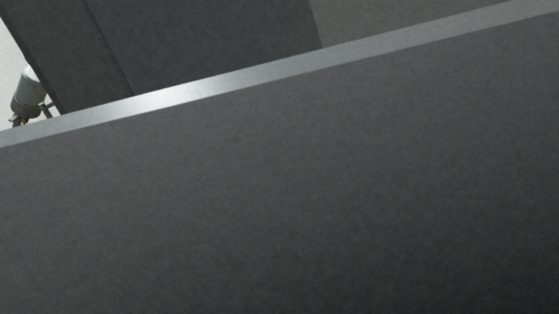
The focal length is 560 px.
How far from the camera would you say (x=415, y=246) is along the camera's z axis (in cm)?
27.9

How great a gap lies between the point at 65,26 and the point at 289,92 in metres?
0.57

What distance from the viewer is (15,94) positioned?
1389 mm

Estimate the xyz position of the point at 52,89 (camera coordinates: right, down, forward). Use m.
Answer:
(-0.335, -0.100, 0.827)

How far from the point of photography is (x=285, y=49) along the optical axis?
102.0 cm

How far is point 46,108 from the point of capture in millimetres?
1024

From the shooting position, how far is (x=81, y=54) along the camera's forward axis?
73.4 centimetres

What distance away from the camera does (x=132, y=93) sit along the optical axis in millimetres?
740

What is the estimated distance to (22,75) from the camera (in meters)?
1.35

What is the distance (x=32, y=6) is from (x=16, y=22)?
56mm

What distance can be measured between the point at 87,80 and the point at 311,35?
0.48 meters

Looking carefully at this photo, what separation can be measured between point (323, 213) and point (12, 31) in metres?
0.67

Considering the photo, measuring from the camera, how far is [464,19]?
224 millimetres

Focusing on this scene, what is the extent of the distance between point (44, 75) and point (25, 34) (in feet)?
0.21

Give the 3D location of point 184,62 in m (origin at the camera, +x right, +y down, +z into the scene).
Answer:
(-0.137, -0.137, 0.812)

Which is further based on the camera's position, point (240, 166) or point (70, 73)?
point (70, 73)

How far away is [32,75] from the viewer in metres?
1.35

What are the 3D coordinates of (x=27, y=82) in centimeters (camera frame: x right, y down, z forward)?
(-60.8, -17.9, 135.2)

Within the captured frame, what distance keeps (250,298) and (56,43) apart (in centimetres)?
56.6
